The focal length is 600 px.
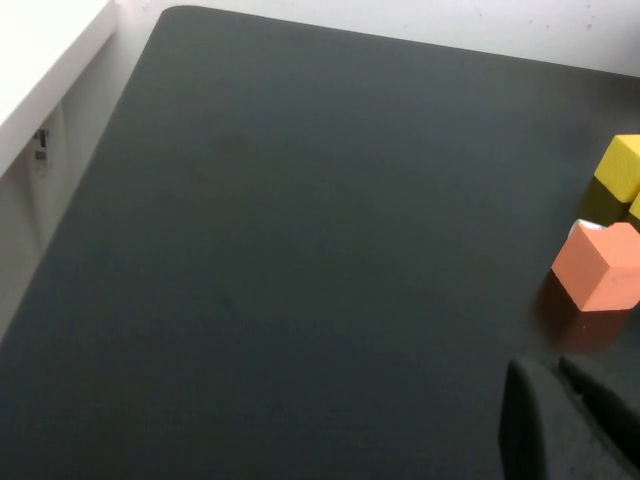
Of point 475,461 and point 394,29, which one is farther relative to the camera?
point 394,29

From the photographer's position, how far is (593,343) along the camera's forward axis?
313 millimetres

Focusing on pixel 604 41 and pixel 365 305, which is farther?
pixel 604 41

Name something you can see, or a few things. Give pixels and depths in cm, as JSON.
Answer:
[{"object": "orange block", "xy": [601, 265], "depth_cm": 31.5}]

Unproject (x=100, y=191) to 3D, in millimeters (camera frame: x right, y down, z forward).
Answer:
(-124, -33, 350)

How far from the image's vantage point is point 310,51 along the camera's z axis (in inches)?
22.09

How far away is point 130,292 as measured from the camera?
292 mm

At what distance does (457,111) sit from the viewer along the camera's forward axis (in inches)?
19.99

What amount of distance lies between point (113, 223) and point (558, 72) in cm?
48.2

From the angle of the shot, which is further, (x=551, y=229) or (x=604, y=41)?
(x=604, y=41)

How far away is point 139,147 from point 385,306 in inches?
7.68

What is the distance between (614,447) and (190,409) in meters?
0.194

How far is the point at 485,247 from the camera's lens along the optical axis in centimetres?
36.4

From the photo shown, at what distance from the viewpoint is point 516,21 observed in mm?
638

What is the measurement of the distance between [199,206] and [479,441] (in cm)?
19.9

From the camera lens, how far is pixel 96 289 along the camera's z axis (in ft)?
0.952

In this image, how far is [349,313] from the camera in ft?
0.996

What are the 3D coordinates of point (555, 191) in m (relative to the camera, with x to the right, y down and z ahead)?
(0.168, -0.040, 0.428)
